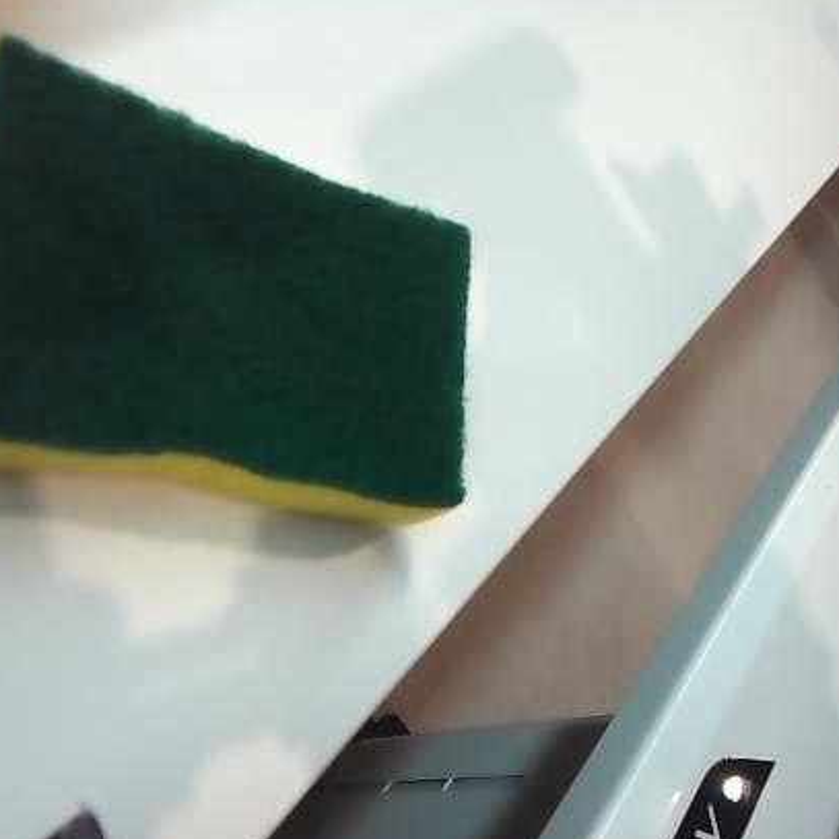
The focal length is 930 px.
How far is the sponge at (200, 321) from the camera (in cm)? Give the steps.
True size ≈ 6.7 cm
Opposite edges: (179, 479), (225, 138)
Size in the image = √((225 - 179)² + (479 - 138)²) = 344 px
Distance = focal length × true size / size in the image = 930 × 6.7 / 344 = 18.1 cm
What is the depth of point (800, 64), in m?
0.425
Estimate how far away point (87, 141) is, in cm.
16.4
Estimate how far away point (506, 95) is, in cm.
28.4
